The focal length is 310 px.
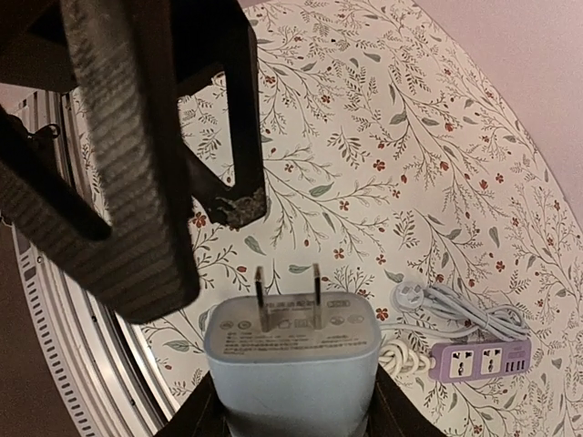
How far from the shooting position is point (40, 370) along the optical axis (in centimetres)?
30.6

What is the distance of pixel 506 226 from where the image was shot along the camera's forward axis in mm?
399

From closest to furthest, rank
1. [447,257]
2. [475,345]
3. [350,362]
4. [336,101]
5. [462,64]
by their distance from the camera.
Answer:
[350,362] → [475,345] → [447,257] → [336,101] → [462,64]

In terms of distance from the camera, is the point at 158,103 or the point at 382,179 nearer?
the point at 158,103

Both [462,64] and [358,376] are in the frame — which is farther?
[462,64]

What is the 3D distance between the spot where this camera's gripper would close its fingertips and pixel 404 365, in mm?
282

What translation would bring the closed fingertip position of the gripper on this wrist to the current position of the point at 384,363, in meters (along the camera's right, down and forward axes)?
(0.102, 0.113, 0.220)

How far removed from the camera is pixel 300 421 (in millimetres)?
67

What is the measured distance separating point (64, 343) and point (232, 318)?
41.5cm

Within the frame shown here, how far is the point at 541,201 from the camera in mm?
415

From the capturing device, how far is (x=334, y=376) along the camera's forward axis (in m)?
0.062

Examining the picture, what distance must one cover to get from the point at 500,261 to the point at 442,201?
130mm

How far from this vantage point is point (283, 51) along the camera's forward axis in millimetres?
462

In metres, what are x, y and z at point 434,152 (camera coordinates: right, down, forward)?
(0.210, -0.095, 0.423)

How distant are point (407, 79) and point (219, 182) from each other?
46.3 centimetres

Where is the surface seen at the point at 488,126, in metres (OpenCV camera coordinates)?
(0.336, -0.156, 0.446)

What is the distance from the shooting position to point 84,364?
1.044ft

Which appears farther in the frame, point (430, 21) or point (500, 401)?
point (430, 21)

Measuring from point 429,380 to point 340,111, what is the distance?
39.2 centimetres

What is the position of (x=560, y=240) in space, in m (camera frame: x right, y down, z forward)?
(0.463, 0.042, 0.398)

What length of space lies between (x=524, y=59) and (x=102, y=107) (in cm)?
60.1

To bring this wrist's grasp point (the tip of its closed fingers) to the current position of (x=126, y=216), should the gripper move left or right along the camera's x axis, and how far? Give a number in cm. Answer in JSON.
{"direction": "left", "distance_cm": 2.4}

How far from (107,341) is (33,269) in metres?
0.167

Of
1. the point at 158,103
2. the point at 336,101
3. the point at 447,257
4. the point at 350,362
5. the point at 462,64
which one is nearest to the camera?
the point at 158,103

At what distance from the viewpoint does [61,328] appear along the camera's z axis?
1.074 feet

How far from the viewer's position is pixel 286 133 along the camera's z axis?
16.49 inches

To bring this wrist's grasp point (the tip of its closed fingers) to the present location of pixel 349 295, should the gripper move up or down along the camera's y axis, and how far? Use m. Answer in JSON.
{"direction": "up", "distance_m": 0.031}
